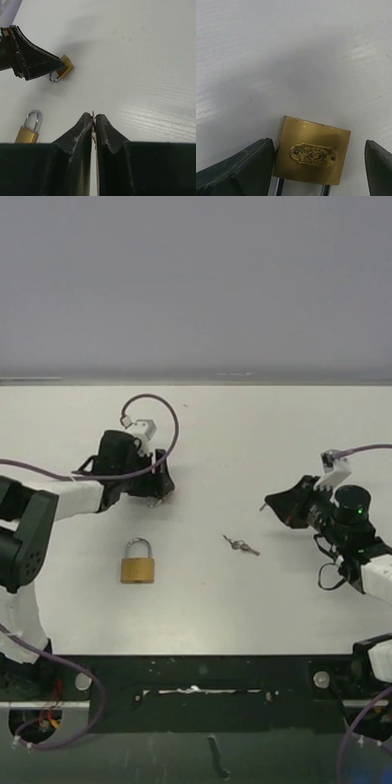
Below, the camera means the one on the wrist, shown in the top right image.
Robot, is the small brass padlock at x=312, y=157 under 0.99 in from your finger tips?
yes

